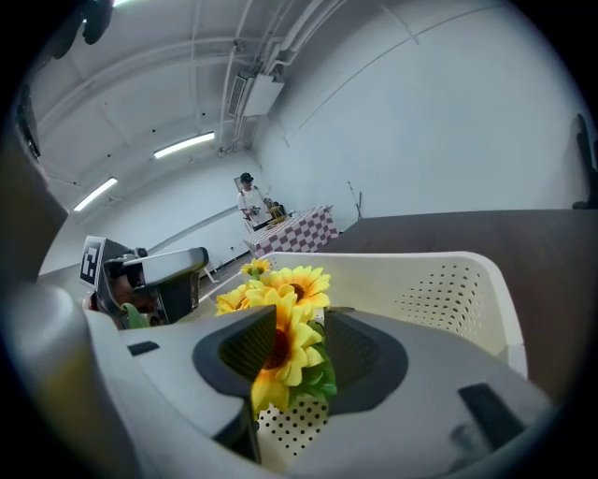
Depth-wise, the point at (358, 186) exceeds the point at (404, 137) by 0.74 m.
Seen from the camera, the point at (213, 260) lies at a depth of 3.47 m.
In this image, the depth of the point at (276, 106) is roughly 2.12 m.
